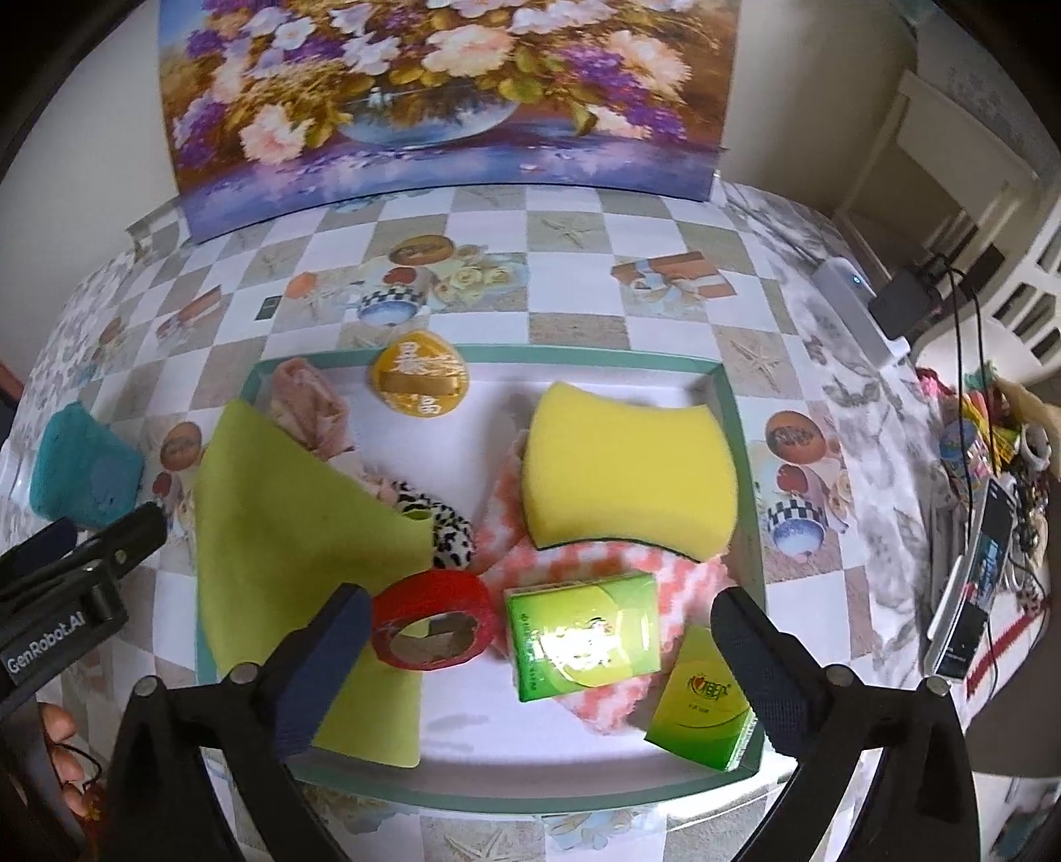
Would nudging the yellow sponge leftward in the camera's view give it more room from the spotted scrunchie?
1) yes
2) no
2
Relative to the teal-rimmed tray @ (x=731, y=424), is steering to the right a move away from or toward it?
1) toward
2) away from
1
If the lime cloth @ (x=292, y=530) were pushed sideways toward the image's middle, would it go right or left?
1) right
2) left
1
